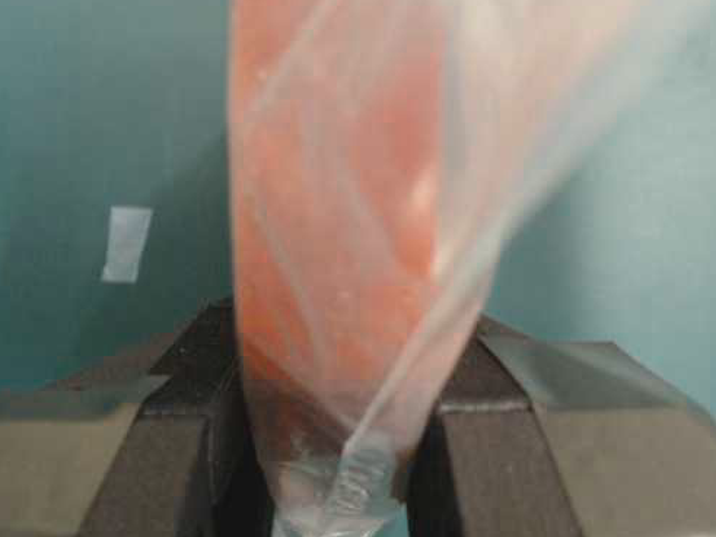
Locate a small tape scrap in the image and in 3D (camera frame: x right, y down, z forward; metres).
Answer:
(126,242), at (-0.039, -0.004, 0.157)

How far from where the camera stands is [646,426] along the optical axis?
83 millimetres

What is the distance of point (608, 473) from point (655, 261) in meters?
0.096

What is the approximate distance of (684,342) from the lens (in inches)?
6.38

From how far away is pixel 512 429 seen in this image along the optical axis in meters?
0.084

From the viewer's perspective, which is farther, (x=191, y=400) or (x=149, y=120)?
(x=149, y=120)

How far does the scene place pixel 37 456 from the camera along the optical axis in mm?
81

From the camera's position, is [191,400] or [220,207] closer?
[191,400]

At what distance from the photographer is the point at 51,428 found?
3.37 inches

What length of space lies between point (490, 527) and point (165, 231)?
10.0cm

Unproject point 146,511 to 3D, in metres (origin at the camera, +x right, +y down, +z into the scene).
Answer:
(-0.017, 0.020, 0.075)

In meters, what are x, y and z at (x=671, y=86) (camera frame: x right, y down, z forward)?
(0.060, -0.035, 0.176)

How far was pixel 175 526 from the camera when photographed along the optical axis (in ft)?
0.242

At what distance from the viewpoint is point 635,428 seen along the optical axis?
82 mm

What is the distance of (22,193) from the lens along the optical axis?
6.30 inches

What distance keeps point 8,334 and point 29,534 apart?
86mm

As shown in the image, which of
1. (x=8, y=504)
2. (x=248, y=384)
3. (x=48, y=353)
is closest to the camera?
(x=8, y=504)

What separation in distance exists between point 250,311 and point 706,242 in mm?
100
